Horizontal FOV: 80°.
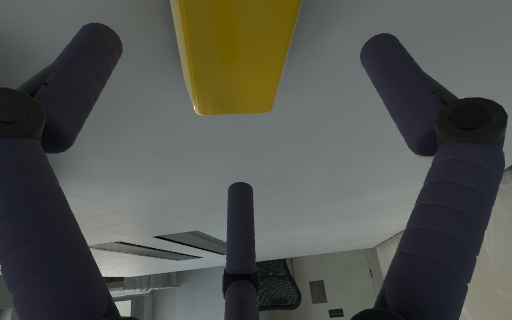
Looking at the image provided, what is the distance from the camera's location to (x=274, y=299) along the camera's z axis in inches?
86.55

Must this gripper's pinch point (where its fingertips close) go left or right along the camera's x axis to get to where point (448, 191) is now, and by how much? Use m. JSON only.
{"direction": "right", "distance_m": 0.046}

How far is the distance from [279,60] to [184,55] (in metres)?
0.04

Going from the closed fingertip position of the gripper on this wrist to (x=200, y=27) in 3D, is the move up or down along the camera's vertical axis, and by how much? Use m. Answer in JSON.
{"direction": "up", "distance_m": 0.031}

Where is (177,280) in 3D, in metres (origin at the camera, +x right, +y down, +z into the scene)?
(-0.991, 1.521, 3.865)

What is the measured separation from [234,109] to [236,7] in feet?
0.23

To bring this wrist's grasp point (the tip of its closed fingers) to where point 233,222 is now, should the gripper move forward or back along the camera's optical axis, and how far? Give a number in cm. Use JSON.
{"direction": "forward", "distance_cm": 2.1}

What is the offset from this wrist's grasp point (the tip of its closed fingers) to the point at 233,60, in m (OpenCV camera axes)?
(-0.005, -0.024, 0.012)

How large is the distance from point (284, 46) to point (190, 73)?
0.152ft

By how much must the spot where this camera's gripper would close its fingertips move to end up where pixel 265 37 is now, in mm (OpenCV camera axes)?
(10, -31, 1)

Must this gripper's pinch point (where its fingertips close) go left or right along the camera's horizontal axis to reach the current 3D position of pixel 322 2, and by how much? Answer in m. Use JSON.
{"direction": "right", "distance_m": 0.041}

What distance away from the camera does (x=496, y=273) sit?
0.60m

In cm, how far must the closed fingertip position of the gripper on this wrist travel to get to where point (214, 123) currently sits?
14.2

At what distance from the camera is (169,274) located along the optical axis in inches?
142.13

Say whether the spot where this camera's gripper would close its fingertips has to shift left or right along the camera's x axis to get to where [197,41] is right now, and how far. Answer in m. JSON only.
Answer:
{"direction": "left", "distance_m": 0.019}

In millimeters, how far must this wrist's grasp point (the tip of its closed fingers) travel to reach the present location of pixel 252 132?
161

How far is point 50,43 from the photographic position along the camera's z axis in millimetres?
168

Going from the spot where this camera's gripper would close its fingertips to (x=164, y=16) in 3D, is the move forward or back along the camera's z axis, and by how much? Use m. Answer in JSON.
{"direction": "forward", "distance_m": 0.031}

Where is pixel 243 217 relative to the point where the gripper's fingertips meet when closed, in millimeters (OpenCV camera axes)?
(-1, 49, 22)

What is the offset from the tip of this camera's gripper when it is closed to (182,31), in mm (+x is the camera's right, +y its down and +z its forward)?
(-24, -31, -4)
